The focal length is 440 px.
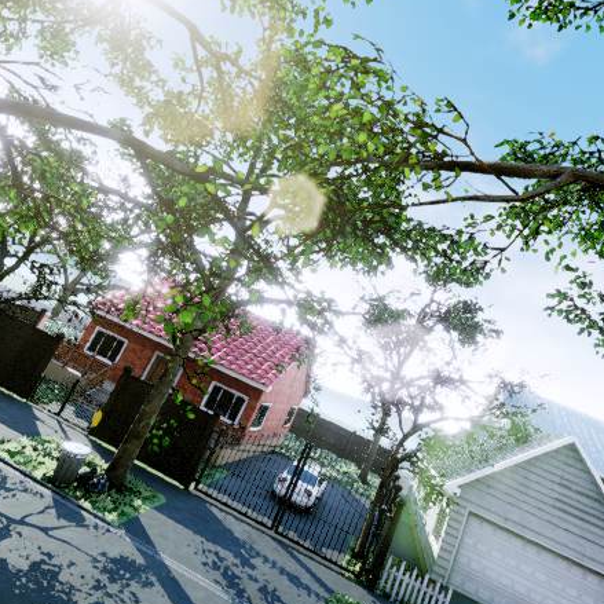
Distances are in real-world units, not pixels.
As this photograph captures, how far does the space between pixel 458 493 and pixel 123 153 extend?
15.2 metres

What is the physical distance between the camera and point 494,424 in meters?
26.7

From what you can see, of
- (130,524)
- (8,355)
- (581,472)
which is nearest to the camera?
(130,524)

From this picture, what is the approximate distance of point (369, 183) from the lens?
830 cm

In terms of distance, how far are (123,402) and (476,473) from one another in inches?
500

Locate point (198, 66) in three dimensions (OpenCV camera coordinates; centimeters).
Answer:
(-237, -553, 1017)

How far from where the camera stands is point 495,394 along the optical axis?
28.9m

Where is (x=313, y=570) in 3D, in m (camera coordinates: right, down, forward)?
(0.41, 7.72, 13.40)

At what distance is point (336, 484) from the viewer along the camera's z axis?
25966 mm

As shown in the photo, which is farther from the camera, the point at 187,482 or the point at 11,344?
the point at 11,344

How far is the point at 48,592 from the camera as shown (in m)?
8.31

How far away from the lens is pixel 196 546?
1202cm

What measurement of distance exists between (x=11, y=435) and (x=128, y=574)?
6757mm

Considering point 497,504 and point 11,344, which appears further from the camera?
point 11,344

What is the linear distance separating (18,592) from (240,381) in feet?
45.5

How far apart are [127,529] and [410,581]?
27.1 feet

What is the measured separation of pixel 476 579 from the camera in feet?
48.8

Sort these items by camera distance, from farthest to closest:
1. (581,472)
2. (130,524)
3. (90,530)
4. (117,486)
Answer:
(581,472) > (117,486) > (130,524) > (90,530)

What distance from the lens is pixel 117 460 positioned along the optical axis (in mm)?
13307

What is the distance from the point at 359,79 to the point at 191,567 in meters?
11.4

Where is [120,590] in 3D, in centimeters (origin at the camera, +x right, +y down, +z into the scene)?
(-337, 543, 913)

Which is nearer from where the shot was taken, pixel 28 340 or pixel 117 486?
pixel 117 486

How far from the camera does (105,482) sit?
1261 cm
